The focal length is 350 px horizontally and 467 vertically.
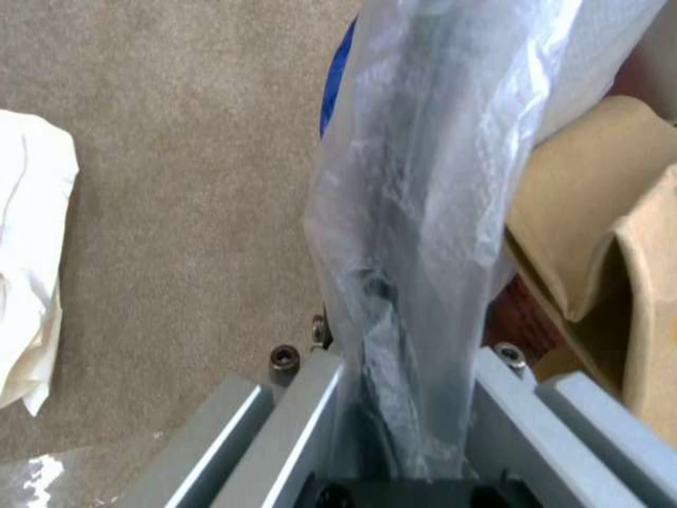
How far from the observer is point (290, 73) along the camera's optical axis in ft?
1.497

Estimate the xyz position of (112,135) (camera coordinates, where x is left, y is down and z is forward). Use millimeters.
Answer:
(258, -101, 392)

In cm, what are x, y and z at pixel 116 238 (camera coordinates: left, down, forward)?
(24.3, -1.3, 37.6)

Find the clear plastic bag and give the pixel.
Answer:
[415, 211]

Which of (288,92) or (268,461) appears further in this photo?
(288,92)

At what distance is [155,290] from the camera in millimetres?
375

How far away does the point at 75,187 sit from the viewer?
0.374 m

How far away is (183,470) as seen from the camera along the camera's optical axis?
0.067 m

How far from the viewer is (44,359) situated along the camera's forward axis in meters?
0.309

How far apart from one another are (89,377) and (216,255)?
0.496 feet

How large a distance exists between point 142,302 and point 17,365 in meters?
0.104

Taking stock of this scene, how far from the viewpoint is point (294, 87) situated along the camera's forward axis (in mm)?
454

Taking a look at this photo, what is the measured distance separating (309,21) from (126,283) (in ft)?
1.138

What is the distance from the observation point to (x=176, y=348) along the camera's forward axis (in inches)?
14.42

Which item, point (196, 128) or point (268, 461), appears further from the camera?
point (196, 128)

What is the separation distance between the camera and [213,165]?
0.413 metres

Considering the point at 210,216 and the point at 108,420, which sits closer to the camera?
the point at 108,420
